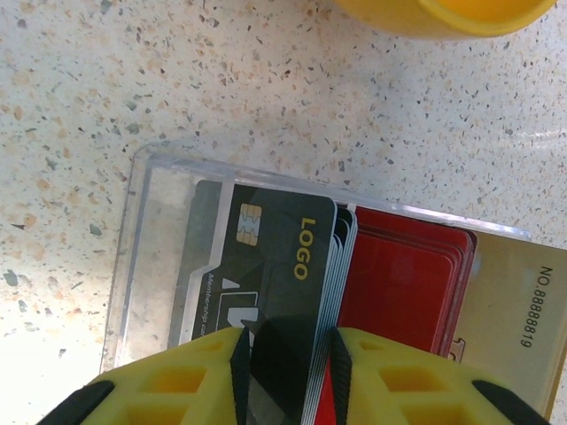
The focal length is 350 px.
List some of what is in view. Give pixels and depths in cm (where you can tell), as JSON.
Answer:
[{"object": "black credit card", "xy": [266, 266], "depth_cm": 9.2}, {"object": "clear tray", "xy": [146, 266]}]

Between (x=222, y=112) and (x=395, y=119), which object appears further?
(x=395, y=119)

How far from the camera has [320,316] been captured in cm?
8.5

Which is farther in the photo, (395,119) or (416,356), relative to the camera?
(395,119)

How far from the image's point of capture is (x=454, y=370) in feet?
0.217

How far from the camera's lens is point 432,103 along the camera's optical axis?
0.169 metres

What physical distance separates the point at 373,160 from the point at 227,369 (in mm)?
118

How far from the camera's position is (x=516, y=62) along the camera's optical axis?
0.636ft

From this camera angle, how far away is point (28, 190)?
0.102 metres

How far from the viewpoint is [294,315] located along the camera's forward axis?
0.287ft

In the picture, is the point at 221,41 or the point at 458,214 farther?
the point at 458,214

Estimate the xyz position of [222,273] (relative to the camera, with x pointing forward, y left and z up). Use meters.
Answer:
(0.102, 0.018, -0.017)

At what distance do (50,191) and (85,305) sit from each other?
0.126 ft

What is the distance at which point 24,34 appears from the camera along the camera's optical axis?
0.312 feet

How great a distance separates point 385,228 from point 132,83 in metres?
0.092

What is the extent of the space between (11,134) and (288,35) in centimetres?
9.6

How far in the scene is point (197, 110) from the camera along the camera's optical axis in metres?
0.120

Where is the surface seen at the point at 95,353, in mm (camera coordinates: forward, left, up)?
(118, 65, -47)
